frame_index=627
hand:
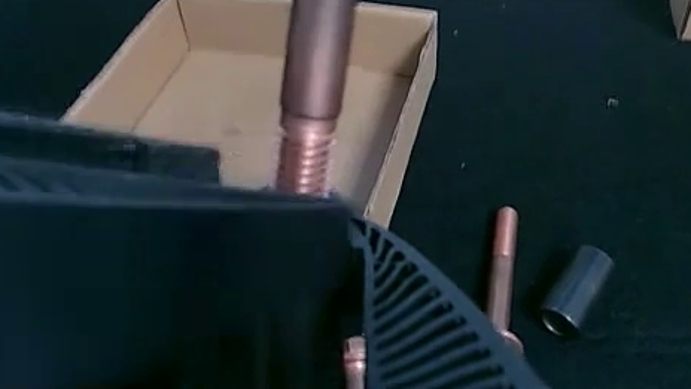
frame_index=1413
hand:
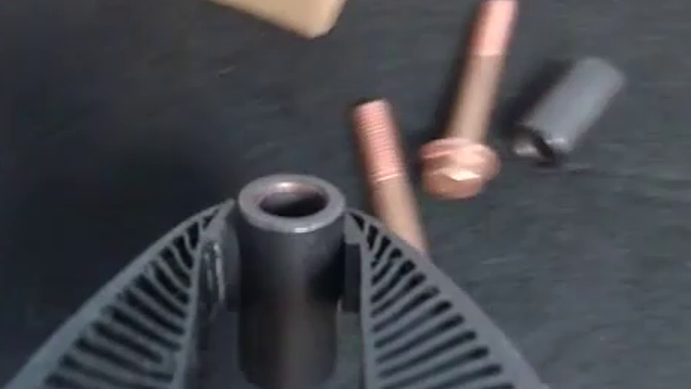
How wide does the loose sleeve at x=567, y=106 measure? 1.9 centimeters.
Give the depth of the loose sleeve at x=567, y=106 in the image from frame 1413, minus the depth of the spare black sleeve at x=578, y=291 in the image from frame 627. -4.6 centimeters.
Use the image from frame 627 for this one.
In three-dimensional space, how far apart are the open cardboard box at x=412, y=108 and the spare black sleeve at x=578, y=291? 11.4 centimeters.
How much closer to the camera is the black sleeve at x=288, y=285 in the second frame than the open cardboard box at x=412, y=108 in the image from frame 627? 21.3 centimeters.
